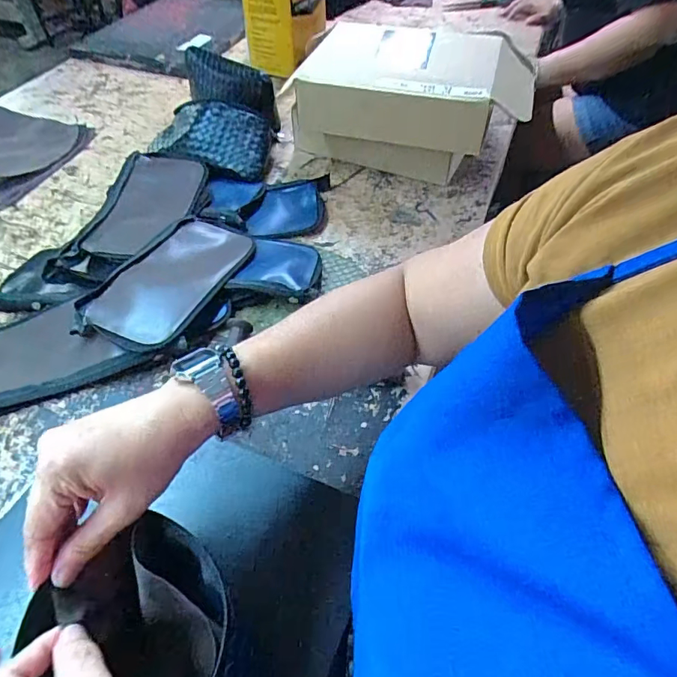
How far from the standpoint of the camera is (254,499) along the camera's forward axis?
0.424m

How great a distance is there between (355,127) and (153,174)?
1.013 feet

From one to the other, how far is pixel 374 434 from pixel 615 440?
327mm

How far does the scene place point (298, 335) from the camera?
0.353 meters

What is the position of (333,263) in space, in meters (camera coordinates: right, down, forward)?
(-0.006, -0.100, 0.647)

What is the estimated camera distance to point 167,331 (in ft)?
1.724

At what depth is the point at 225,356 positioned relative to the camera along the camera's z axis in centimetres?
33.5

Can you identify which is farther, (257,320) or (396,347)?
(257,320)

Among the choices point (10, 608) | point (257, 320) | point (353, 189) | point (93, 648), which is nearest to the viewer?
point (93, 648)

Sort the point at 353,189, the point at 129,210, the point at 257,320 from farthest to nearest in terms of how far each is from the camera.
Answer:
the point at 353,189
the point at 129,210
the point at 257,320

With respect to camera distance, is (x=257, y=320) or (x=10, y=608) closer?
(x=10, y=608)

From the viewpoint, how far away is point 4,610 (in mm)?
369

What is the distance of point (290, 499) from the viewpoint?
0.426 meters

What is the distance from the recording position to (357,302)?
370 mm

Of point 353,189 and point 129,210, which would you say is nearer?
point 129,210

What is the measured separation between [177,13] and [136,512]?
135.7 centimetres

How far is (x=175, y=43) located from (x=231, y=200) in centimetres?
69.3

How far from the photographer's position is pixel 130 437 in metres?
0.293

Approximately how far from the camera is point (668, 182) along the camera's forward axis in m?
0.205

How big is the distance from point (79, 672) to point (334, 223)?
0.584 meters

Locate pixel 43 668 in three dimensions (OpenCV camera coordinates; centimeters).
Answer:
(-15.3, 17.1, 25.2)

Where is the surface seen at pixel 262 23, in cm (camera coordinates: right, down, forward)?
(-16.4, -68.0, 104.9)

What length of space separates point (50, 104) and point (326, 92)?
68.1 centimetres
